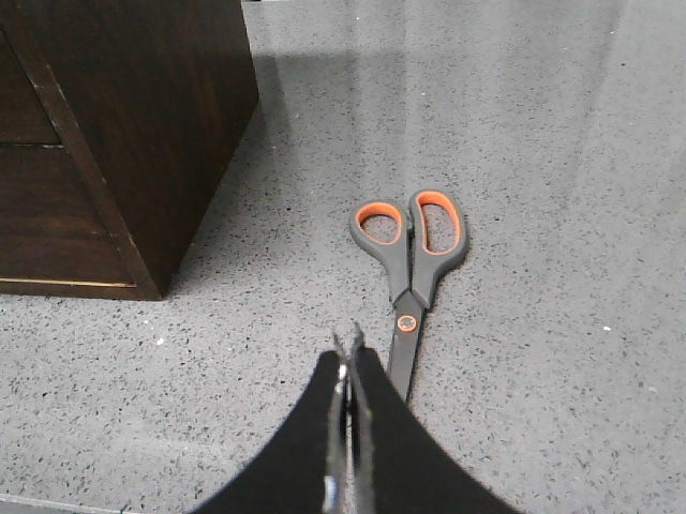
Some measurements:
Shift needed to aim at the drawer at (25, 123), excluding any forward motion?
Left: 14 centimeters, up: 4 centimeters.
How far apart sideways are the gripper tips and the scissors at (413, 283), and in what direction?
Right: 4 centimeters.
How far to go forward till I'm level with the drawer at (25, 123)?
Approximately 15 centimeters.
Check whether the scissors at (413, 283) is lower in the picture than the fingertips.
No.
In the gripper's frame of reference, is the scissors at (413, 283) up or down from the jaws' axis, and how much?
Down: 6 centimeters.
